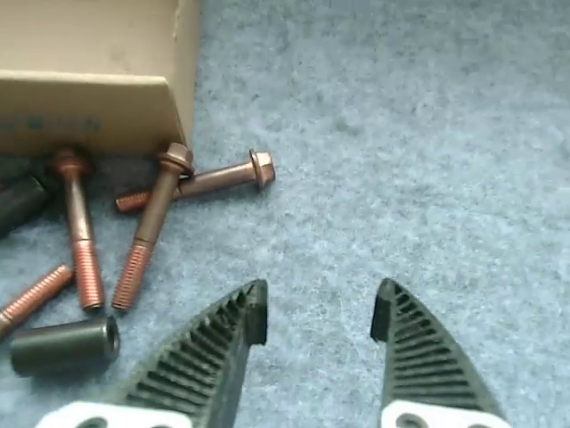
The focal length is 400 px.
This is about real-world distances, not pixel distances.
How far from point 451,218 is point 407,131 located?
5.5 cm

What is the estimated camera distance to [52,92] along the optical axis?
0.543ft

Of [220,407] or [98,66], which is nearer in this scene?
[220,407]

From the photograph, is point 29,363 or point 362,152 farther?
point 362,152

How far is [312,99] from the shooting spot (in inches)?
9.00

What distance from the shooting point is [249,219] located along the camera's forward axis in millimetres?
194

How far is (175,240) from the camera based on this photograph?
186mm

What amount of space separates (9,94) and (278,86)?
0.13 meters

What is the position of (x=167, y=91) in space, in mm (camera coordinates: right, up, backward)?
(-53, 51, -168)

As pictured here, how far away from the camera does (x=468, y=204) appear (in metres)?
0.21

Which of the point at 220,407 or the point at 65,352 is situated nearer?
the point at 220,407

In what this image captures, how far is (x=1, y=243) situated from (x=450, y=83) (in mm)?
252

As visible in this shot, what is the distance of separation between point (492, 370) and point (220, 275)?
128 millimetres

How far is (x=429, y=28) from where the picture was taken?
26.4 cm

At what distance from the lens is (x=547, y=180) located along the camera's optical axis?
0.733 feet

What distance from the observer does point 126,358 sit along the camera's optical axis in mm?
164

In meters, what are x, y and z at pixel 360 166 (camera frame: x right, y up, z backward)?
(0.035, 0.026, -0.213)
